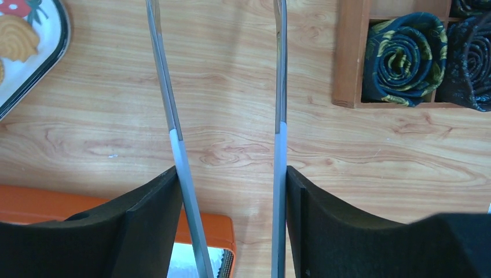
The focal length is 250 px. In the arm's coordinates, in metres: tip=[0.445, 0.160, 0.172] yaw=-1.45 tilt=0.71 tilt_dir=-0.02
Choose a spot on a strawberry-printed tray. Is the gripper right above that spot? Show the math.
Strawberry-printed tray: at (43, 13)
Spot straight below the gripper: (224, 134)
Offset right in the picture: about -0.171 m
Offset up in the picture: about 0.123 m
Picture right, in the arm's axes = (cos(yaw), sin(yaw)) = (cos(-1.45), sin(-1.45)) = (0.121, -0.993)
Picture up, in the arm's axes = (-sin(yaw), cos(yaw)) = (0.993, 0.121)
Move = offset right * picture right + offset up * picture up = -0.171 * (0.121, -0.993) + 0.123 * (0.993, 0.121) = (0.101, 0.185) m
Target = tip + move = (0.445, 0.160) + (0.101, 0.185) = (0.546, 0.345) m
Distance to move = sqrt(0.101^2 + 0.185^2) = 0.211 m
Lined up (within 0.02 m)? 0.211 >= 0.02, so no
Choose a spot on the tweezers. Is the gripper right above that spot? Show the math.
Tweezers: at (200, 247)
Spot straight below the gripper: (224, 134)
Offset right in the picture: about -0.019 m
Offset up in the picture: about -0.029 m
Picture right, in the arm's axes = (cos(yaw), sin(yaw)) = (cos(-1.45), sin(-1.45)) = (0.121, -0.993)
Picture up, in the arm's axes = (-sin(yaw), cos(yaw)) = (0.993, 0.121)
Move = offset right * picture right + offset up * picture up = -0.019 * (0.121, -0.993) + (-0.029) * (0.993, 0.121) = (-0.031, 0.015) m
Target = tip + move = (0.445, 0.160) + (-0.031, 0.015) = (0.414, 0.175) m
Distance to move = sqrt((-0.031)^2 + 0.015^2) = 0.034 m
Lined up (within 0.02 m)? 0.034 >= 0.02, so no
